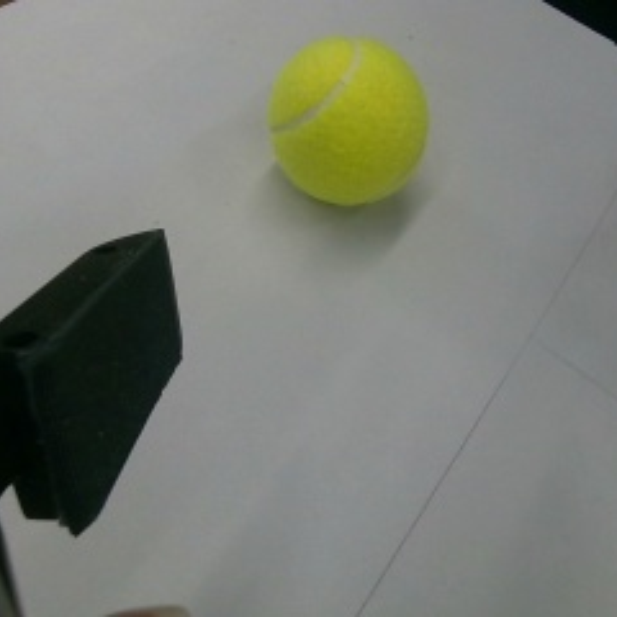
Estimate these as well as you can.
The ball is roughly 6cm across.
From the viewpoint of this photo, the ball is 20cm away.
